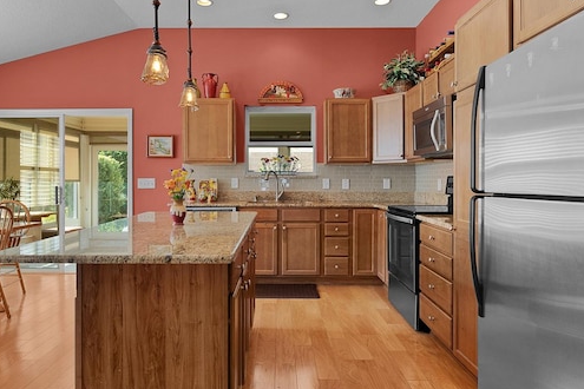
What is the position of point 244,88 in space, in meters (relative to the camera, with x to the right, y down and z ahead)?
(-0.60, -1.34, 5.22)

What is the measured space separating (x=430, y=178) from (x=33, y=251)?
13.4 ft

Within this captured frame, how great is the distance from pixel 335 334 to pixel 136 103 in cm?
377

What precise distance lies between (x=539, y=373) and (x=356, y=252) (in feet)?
10.7

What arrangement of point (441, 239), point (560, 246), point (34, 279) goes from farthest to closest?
point (34, 279), point (441, 239), point (560, 246)

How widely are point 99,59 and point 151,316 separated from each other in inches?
177

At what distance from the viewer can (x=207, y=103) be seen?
192 inches

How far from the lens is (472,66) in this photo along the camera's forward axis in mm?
2450

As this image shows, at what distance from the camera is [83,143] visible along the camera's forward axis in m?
6.33

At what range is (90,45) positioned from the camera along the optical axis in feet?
16.8

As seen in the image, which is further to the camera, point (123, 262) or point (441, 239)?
point (441, 239)

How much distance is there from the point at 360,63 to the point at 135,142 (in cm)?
302

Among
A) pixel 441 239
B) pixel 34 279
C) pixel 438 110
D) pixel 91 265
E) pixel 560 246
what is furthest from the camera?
pixel 34 279

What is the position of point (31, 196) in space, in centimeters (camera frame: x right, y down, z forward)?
(-343, 2, 530)

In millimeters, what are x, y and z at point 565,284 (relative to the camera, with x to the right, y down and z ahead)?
(822, 271, 1285)

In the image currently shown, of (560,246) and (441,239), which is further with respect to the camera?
(441,239)

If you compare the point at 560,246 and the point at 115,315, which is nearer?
the point at 560,246

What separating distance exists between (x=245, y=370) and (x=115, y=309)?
1.07m

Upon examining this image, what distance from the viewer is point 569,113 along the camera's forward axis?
4.16 feet

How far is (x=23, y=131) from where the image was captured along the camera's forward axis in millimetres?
5258

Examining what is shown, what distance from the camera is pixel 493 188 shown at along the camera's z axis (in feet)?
5.56

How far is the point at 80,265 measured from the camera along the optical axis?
1.66 meters

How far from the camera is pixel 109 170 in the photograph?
672cm
